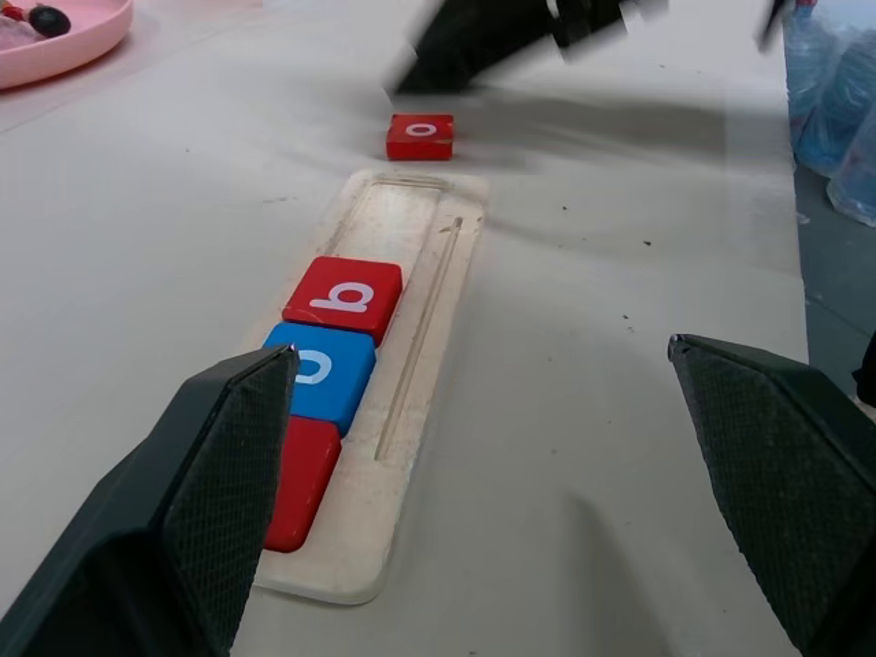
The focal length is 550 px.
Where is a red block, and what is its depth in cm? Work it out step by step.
Location: (351, 294)
Opposite edges: (300, 282), (394, 306)
Size in pixels = √((394 − 300)² + (306 − 282)²) = 97 px
Physical size ≈ 3.2 cm
Depth = focal length × physical size ÷ size in pixels = 550 × 3.2 ÷ 97 = 18.1 cm
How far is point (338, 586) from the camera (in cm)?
11.1
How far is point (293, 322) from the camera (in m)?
0.162
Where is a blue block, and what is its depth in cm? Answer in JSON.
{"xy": [338, 359], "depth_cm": 14.8}
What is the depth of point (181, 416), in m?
0.070
